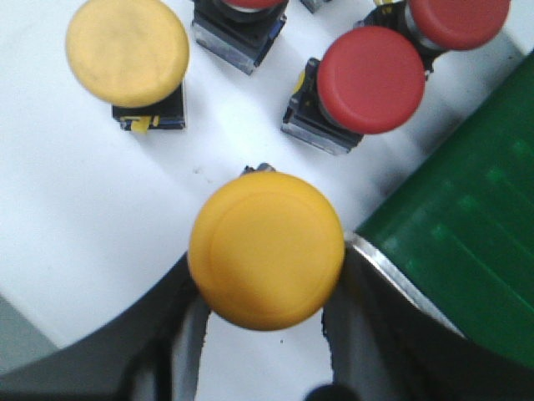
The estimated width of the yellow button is 39 mm.
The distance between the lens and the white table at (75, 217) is 200 mm.
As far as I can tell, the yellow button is 100 mm from the camera.
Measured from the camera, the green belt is 151 mm away.
